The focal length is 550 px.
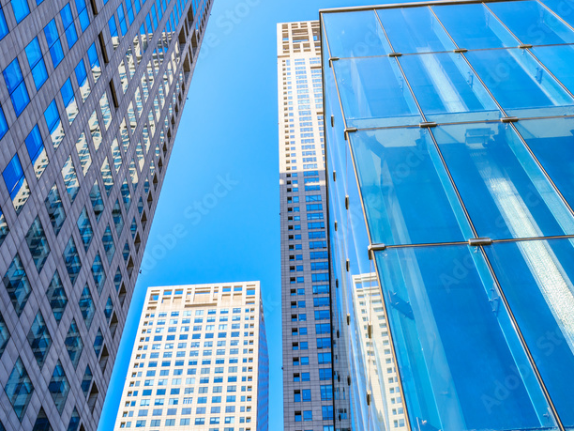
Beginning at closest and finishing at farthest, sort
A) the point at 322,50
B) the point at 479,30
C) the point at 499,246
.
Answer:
1. the point at 499,246
2. the point at 479,30
3. the point at 322,50

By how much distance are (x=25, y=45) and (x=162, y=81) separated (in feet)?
101

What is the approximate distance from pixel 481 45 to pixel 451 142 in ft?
17.6

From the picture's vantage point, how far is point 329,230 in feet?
90.7

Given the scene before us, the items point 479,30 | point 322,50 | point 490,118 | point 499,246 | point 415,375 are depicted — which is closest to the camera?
point 415,375

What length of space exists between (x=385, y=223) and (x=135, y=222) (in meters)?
44.5

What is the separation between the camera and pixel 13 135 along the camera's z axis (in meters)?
29.7

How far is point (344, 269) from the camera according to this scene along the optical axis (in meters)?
16.5

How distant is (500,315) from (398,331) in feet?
5.08

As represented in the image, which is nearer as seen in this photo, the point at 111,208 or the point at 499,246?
the point at 499,246

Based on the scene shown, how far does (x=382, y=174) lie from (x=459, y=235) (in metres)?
2.43

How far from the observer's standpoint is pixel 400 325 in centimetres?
852

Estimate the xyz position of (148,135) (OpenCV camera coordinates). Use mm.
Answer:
(-14230, -8184, 56007)

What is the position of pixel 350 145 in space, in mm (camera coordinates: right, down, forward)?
(1505, -1680, 13193)

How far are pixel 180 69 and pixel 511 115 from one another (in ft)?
210

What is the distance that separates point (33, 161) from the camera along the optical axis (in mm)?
31902

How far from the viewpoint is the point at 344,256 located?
1655cm

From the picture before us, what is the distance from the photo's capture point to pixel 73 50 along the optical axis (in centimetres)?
3732

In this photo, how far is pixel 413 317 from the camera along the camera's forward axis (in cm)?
844

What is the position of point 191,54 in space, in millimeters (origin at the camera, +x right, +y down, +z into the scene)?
(-13904, -23347, 79852)

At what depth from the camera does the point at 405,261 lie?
9.42 m

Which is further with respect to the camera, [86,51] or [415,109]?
[86,51]

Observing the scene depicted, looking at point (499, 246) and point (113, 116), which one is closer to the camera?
point (499, 246)
